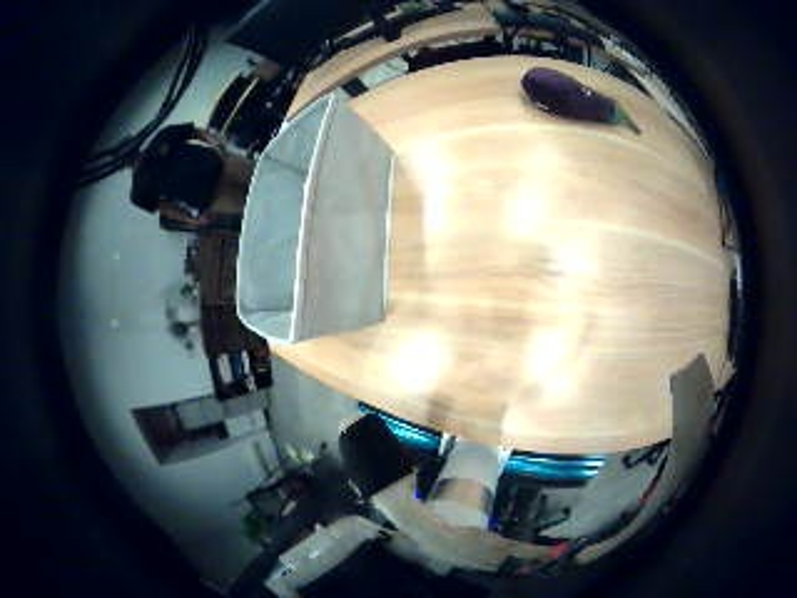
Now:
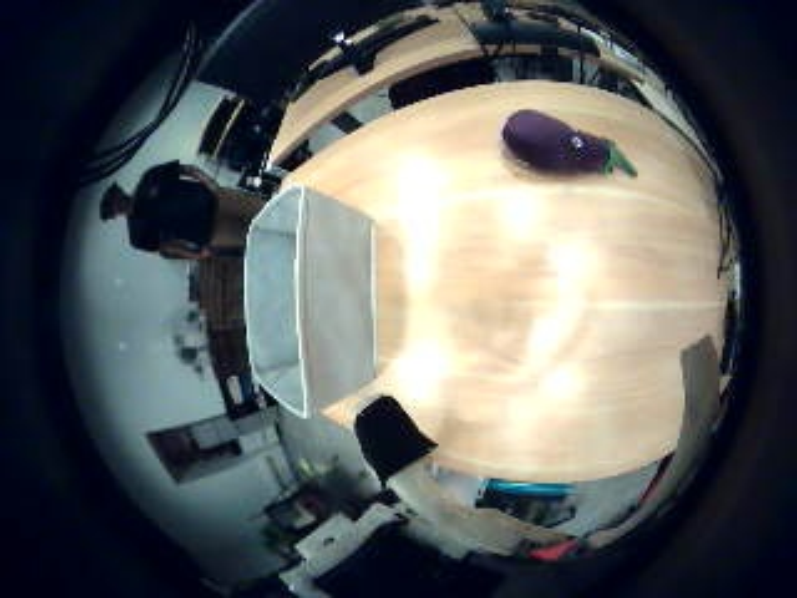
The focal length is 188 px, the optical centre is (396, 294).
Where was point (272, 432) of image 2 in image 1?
[260, 416]
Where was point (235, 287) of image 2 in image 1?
[232, 262]
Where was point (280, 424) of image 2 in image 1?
[268, 409]
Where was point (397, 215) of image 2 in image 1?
[418, 146]
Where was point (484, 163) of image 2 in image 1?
[504, 107]
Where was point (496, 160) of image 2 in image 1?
[516, 105]
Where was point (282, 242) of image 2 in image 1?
[293, 179]
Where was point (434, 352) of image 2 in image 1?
[458, 280]
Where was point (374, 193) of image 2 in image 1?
[395, 131]
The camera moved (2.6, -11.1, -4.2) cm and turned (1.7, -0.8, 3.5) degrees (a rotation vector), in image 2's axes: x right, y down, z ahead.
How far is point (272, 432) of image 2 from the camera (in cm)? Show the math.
Same point in image 1: (260, 416)
Lens distortion: too large to triangulate
Depth by eye ≈ 221.6 cm
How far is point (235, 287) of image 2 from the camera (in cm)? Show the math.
Same point in image 1: (232, 262)
Lens distortion: too large to triangulate
Depth by eye ≈ 165.5 cm
